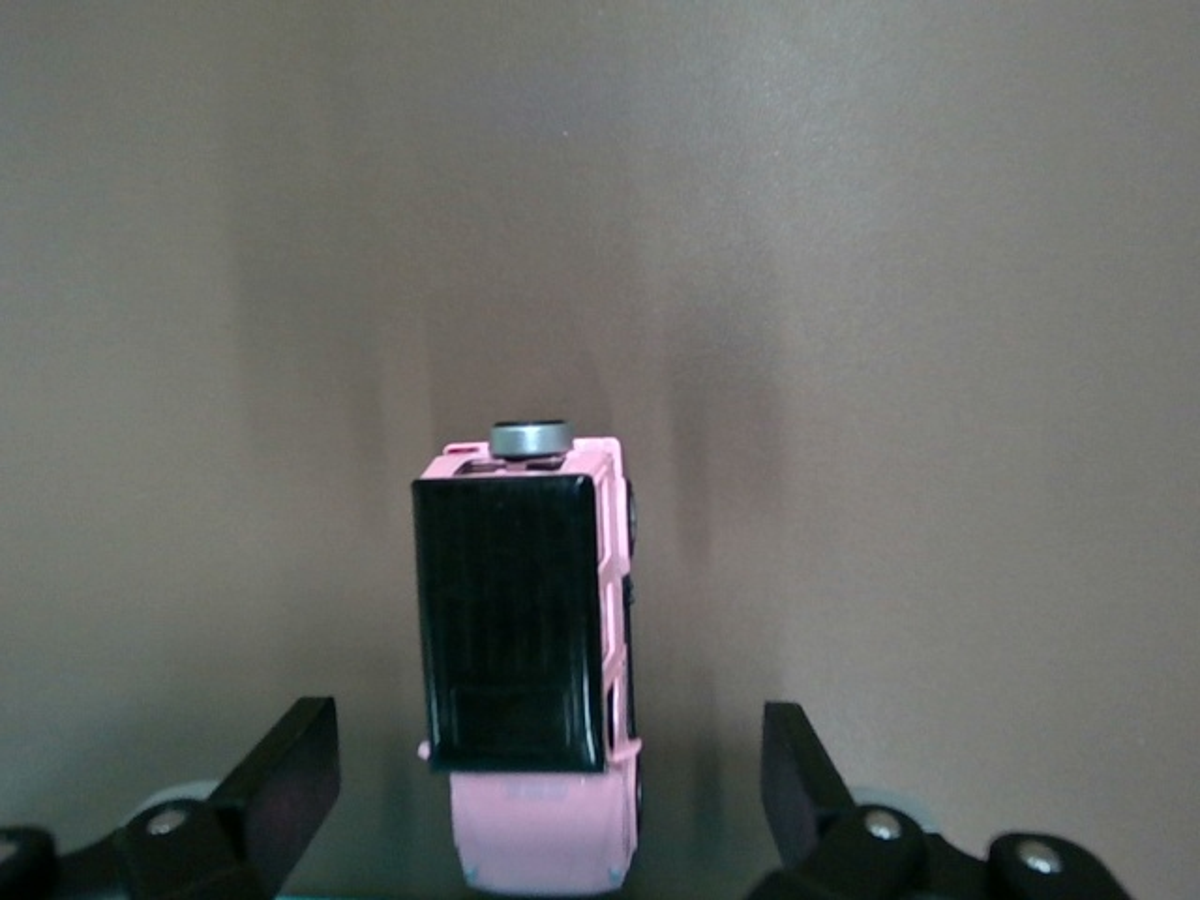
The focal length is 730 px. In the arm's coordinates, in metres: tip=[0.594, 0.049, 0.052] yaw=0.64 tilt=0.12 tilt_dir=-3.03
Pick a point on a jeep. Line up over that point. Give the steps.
Jeep: at (529, 657)
Going straight down, the gripper lands at: (556, 717)
Offset right in the image ≈ -0.001 m
Offset up in the image ≈ 0.022 m
Image right, in the arm's axes = (cos(yaw), sin(yaw)) = (cos(0.64), sin(0.64)) = (0.802, 0.597)
Image up, in the arm's axes = (-sin(yaw), cos(yaw)) = (-0.597, 0.802)
Move = offset right × image right + offset up × image up = -0.001 × (0.802, 0.597) + 0.022 × (-0.597, 0.802) = (-0.014, 0.017) m
New position = tip + move = (0.594, 0.049) + (-0.014, 0.017) = (0.580, 0.066) m
Length of the move = √((-0.014)² + 0.017²) = 0.022 m
Lined up before the move (within 0.02 m)? 0.022 ≥ 0.02, so no
